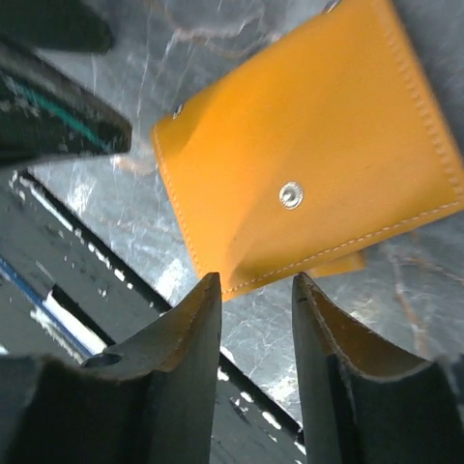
> How far forward until the jaws are level with the small metal stud @ (292, 190), in cm? A rough figure will do. Format: JSON
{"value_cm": 2}
> You're trying to reach the small metal stud @ (292, 190). Move left or right? Format: JSON
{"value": "right"}
